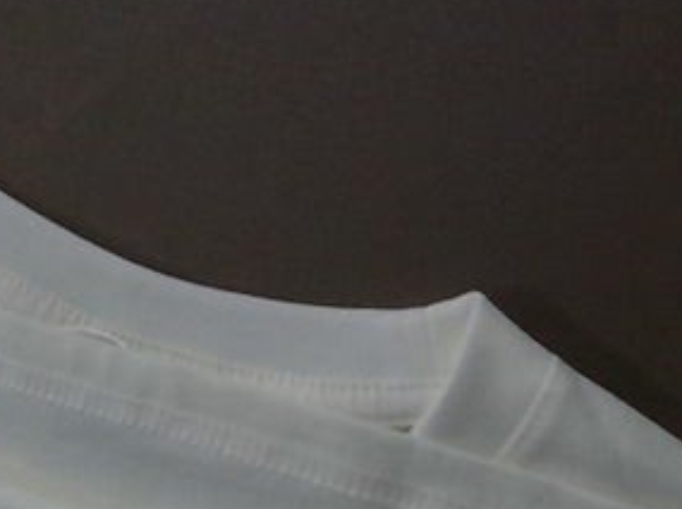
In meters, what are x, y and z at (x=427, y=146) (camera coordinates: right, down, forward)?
(0.020, -0.025, 0.262)

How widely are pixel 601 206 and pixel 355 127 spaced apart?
0.191 feet

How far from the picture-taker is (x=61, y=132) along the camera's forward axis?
0.910ft

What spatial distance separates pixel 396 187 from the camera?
0.26 meters

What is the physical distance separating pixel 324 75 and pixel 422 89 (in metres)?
0.02

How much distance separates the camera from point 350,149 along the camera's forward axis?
0.869ft

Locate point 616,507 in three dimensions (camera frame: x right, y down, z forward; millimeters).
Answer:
(61, 56, 256)

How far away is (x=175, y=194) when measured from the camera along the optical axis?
273mm

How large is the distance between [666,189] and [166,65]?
0.12 m

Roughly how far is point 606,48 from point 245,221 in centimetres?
9.1

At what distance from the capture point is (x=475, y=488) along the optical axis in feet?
0.85

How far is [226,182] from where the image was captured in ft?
0.89

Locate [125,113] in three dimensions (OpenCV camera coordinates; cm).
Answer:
(-5.4, -3.6, 27.4)

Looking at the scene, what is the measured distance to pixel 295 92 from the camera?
0.27m

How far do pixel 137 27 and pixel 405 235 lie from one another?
0.08m

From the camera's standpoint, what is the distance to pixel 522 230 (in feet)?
0.85

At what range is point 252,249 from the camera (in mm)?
270

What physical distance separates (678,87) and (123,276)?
0.14m
